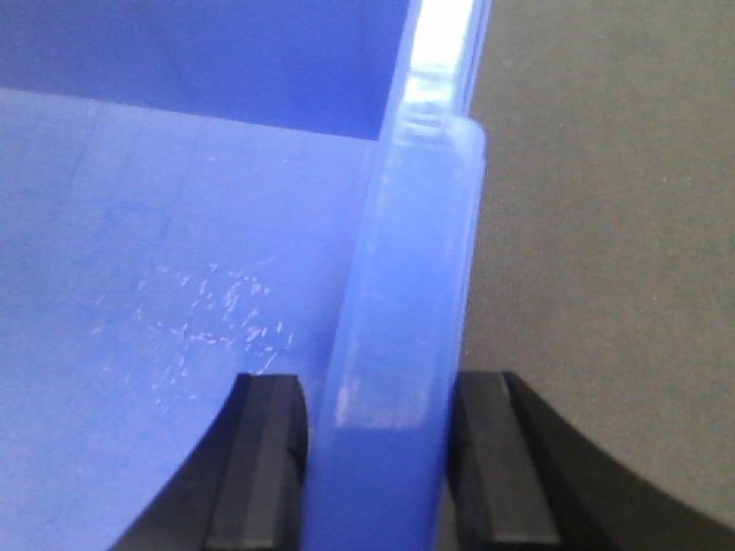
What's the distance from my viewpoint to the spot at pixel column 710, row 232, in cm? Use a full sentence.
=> The z-distance from the camera to the spot at pixel column 710, row 232 is 47.1 centimeters.
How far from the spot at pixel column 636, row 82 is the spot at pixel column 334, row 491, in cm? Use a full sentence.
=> distance from the spot at pixel column 334, row 491 to the spot at pixel column 636, row 82 is roughly 56.9 centimeters
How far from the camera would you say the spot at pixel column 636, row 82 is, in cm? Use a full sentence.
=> Seen from the camera, the spot at pixel column 636, row 82 lies at a depth of 55.4 centimeters.
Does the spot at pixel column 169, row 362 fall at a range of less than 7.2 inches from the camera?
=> No.
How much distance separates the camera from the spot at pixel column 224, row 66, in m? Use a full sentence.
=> The distance from the camera to the spot at pixel column 224, row 66 is 0.272 meters.
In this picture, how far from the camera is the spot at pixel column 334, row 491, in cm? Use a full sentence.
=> The spot at pixel column 334, row 491 is at a depth of 9.5 centimeters.
